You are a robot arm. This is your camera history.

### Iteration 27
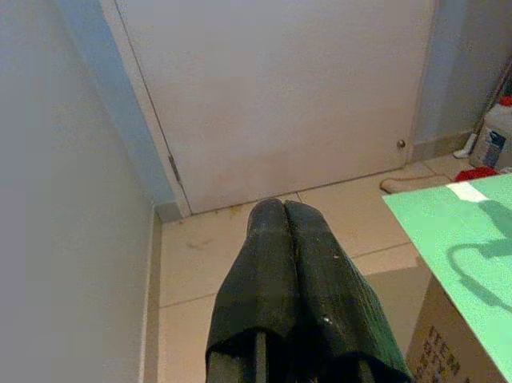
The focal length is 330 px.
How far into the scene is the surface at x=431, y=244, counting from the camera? 40.1 centimetres
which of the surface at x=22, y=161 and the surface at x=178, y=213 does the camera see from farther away the surface at x=178, y=213
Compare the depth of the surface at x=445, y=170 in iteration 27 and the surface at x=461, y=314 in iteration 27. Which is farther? the surface at x=445, y=170 in iteration 27

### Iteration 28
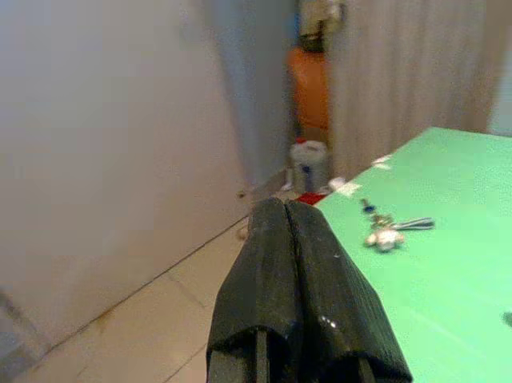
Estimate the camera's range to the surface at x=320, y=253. 6.8 centimetres
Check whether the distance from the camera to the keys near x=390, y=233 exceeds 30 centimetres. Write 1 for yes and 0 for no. 1
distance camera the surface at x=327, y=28 102.0 centimetres
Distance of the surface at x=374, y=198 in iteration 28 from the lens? 60.5 centimetres
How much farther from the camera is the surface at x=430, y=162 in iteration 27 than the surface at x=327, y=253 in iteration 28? 117.6 centimetres
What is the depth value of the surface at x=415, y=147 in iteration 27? 122.4 centimetres
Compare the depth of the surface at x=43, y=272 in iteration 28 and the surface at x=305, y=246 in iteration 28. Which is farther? the surface at x=43, y=272 in iteration 28
